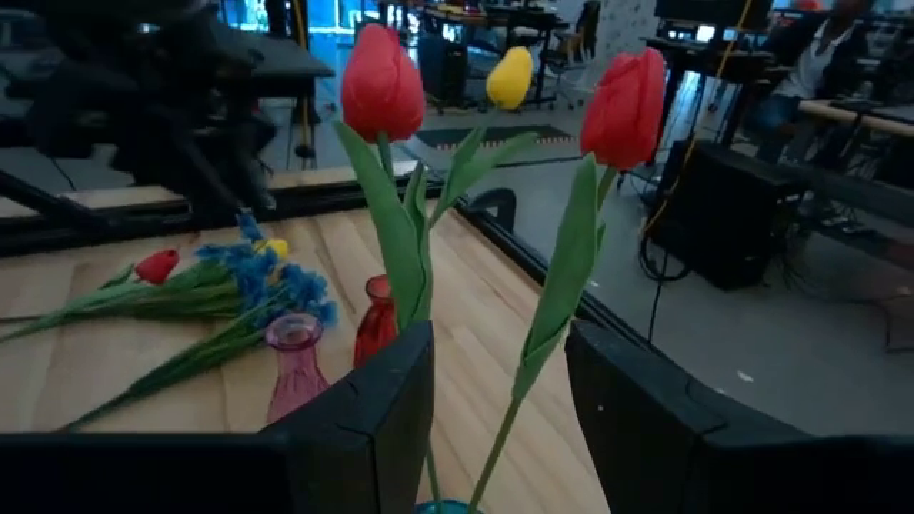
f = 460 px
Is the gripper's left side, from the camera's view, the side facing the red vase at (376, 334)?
yes

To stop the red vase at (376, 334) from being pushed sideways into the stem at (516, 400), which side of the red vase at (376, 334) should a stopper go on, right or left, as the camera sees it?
right

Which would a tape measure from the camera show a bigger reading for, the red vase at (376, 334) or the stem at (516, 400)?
the red vase

